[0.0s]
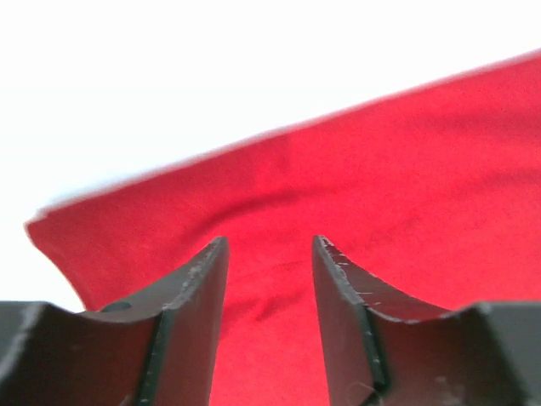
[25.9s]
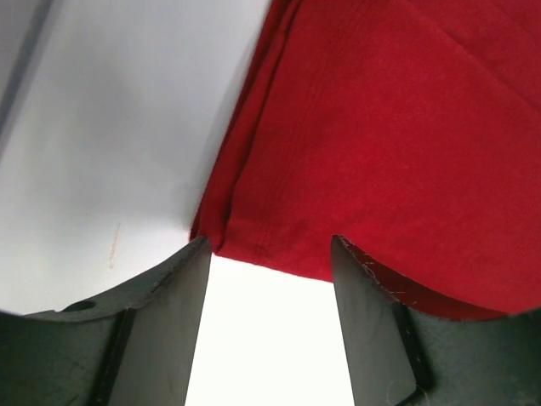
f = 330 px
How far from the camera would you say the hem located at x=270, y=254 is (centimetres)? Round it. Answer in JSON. {"value_cm": 17}
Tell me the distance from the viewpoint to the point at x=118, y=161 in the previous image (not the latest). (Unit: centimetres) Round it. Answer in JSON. {"value_cm": 18}
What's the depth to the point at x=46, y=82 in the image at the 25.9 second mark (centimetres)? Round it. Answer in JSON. {"value_cm": 13}
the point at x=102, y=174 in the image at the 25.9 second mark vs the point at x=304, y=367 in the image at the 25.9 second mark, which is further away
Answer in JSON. {"value": "point at x=304, y=367 in the image at the 25.9 second mark"}
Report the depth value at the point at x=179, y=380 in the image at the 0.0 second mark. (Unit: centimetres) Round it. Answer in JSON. {"value_cm": 7}
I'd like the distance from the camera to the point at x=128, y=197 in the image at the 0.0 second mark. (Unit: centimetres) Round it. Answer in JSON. {"value_cm": 19}
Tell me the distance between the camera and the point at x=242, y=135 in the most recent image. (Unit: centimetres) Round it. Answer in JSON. {"value_cm": 15}
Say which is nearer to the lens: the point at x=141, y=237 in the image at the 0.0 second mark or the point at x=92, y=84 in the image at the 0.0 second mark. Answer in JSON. {"value": "point at x=92, y=84 in the image at the 0.0 second mark"}
